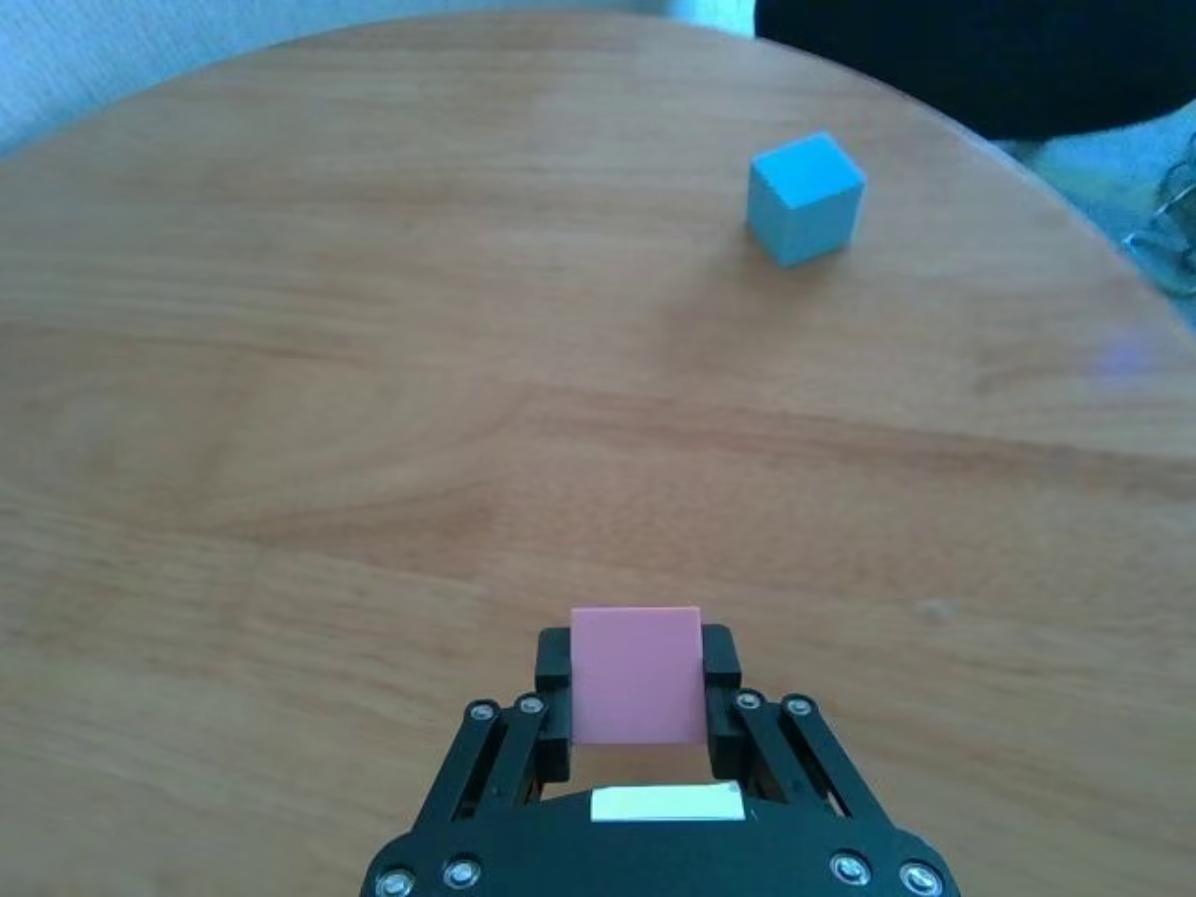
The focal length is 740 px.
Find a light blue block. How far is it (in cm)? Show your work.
Pixel: (806, 197)
Endpoints: (747, 219), (865, 179)
Apparent span = √((865 − 747)² + (219 − 179)²) = 125 px
True span ≈ 4.6 cm
Depth = focal length × true span ÷ apparent span = 740 × 4.6 ÷ 125 = 27.2 cm
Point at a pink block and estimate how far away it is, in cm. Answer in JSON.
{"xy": [636, 673], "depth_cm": 16.1}
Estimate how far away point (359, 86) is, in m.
0.36
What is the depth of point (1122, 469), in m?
0.23
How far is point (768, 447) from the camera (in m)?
0.24
